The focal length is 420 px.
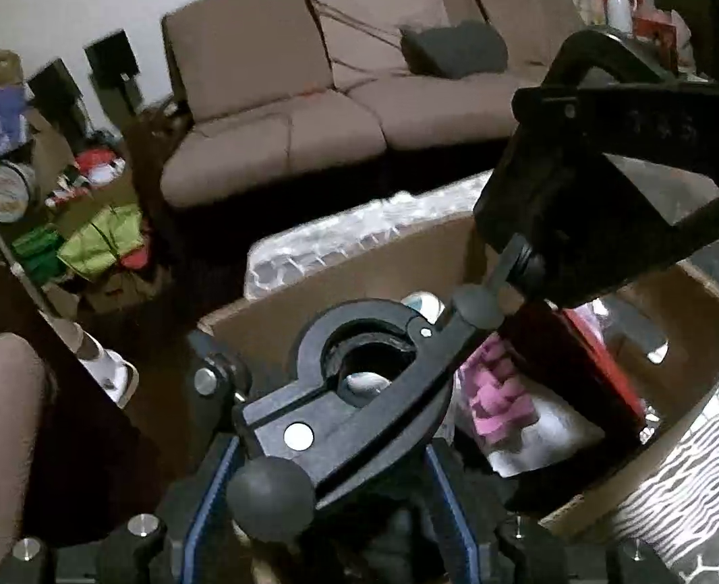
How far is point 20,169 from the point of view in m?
1.09

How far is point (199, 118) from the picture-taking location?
1.39m

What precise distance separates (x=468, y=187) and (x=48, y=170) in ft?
4.79

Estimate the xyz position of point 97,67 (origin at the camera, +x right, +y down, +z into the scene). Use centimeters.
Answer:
(-98.8, -91.8, 121.8)

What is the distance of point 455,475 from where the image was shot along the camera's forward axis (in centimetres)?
9.4

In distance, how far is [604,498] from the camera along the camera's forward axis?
15.4cm

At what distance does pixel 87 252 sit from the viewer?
3.510ft

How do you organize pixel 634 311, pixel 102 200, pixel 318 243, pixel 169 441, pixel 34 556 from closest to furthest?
pixel 34 556
pixel 634 311
pixel 318 243
pixel 169 441
pixel 102 200

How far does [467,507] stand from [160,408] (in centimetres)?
99.9

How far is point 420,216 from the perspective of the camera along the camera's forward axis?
1.804ft

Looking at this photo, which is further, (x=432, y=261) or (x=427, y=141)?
(x=427, y=141)

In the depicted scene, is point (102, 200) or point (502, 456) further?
point (102, 200)

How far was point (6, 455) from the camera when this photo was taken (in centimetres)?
39.7

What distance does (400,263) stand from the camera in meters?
0.28

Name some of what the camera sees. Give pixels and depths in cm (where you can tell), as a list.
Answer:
- pink cloth [498,399]: 19.5 cm
- open cardboard box [693,346]: 21.3 cm
- clamp mount [355,399]

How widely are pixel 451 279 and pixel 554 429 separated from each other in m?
0.13

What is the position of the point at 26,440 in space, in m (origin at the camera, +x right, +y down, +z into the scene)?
(-0.507, 0.212, 0.455)

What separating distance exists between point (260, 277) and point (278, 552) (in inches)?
16.29
